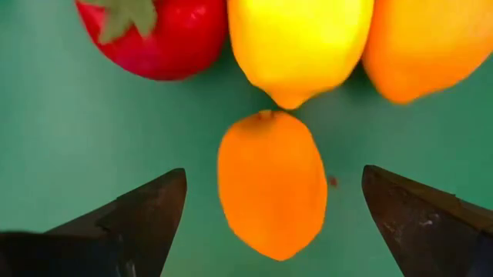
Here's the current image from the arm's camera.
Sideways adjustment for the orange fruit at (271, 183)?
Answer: right 2 mm
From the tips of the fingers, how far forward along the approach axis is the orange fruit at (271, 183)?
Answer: 10 mm
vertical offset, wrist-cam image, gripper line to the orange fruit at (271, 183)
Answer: down 7 mm
